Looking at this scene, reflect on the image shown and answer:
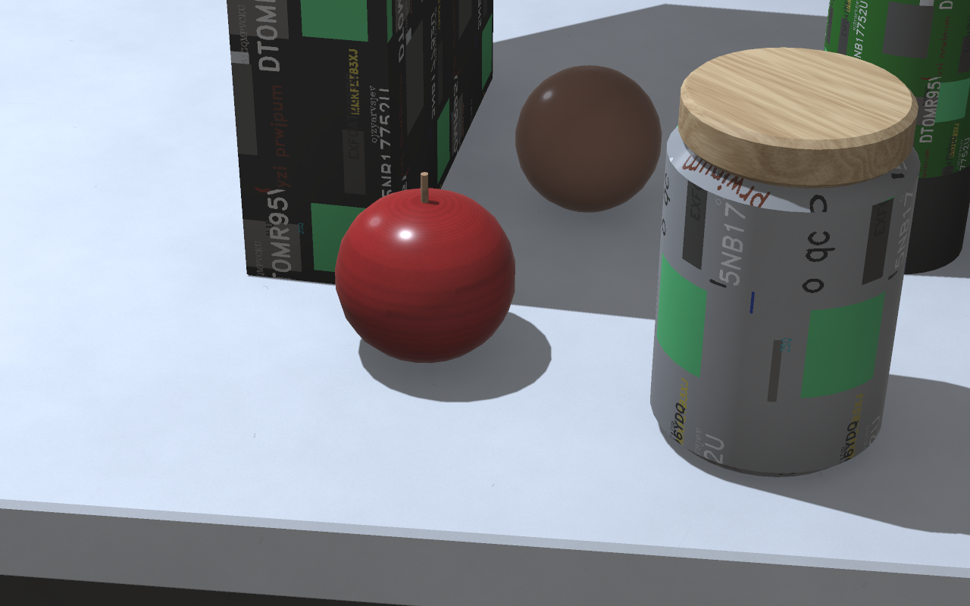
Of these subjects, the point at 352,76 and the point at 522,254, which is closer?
the point at 352,76

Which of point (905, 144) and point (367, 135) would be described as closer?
point (905, 144)

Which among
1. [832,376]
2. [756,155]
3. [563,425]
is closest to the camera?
[756,155]

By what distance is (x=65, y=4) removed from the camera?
2.866ft

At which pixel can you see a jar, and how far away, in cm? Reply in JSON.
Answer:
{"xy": [782, 258], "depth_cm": 49.8}

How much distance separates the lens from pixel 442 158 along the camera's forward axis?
704 mm

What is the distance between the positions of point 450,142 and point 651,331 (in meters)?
0.144

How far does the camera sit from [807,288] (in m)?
0.502

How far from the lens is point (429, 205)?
0.576 metres

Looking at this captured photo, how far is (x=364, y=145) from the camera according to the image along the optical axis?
610 millimetres

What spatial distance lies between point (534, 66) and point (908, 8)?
246 millimetres

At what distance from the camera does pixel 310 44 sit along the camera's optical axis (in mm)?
594

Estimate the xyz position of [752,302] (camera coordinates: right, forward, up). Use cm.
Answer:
(7.7, 50.8, 0.0)

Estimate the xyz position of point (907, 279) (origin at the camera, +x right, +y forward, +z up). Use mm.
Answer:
(156, 648, 9)

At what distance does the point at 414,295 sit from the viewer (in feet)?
1.850

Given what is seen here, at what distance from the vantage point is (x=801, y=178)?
0.487 meters

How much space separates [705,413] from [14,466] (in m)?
0.214

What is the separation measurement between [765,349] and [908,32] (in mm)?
152
